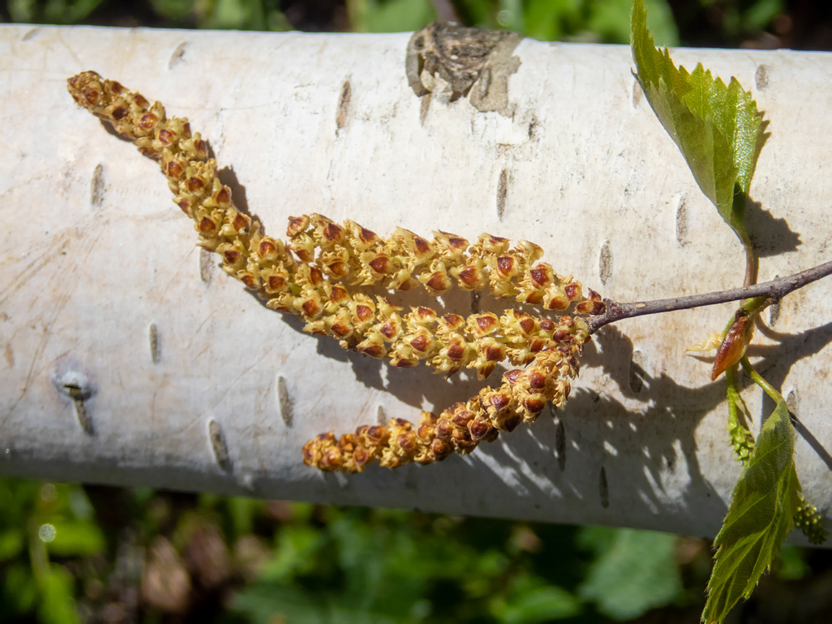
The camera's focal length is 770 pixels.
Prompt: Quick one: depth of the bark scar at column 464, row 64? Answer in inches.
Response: about 3.2 inches

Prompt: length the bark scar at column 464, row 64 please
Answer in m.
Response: about 0.012 meters

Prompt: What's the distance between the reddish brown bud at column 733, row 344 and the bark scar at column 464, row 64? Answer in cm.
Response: about 4.0 centimeters

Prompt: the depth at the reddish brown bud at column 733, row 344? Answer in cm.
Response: about 7.2 centimeters

